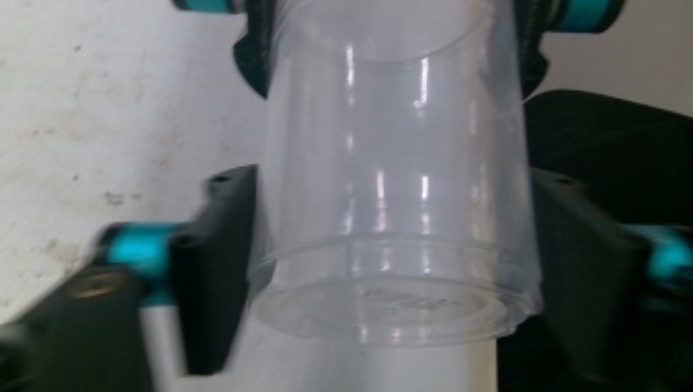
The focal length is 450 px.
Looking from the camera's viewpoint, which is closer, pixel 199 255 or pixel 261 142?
pixel 199 255

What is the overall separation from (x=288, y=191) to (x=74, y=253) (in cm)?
15.9

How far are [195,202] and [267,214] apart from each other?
129 millimetres

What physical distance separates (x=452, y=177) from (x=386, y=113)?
15 millimetres

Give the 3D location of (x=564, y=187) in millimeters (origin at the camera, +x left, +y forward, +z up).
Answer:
(-45, 92, 2)

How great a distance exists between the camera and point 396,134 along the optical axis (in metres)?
0.071

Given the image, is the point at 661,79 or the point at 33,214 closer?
the point at 33,214

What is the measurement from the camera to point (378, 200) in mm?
70

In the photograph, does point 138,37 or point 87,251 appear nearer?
point 87,251

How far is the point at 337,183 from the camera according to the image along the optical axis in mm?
73

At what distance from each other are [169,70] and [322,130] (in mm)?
166

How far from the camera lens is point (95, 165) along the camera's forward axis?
0.670ft

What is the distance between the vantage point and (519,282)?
3.02 inches

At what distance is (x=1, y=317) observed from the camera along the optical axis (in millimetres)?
183

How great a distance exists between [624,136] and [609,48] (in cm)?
70.8

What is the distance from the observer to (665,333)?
7.1 centimetres

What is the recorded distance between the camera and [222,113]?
0.710 feet

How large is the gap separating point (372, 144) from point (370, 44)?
0.022 m

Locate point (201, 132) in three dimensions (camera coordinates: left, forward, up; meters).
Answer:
(0.069, 0.213, 0.030)

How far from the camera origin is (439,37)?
0.285 ft

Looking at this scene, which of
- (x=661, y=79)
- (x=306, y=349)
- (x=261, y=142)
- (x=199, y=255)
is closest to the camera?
(x=199, y=255)

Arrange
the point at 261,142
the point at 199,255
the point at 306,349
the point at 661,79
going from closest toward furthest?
the point at 199,255
the point at 306,349
the point at 261,142
the point at 661,79

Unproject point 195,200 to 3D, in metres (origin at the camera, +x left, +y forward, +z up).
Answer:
(0.069, 0.203, -0.002)
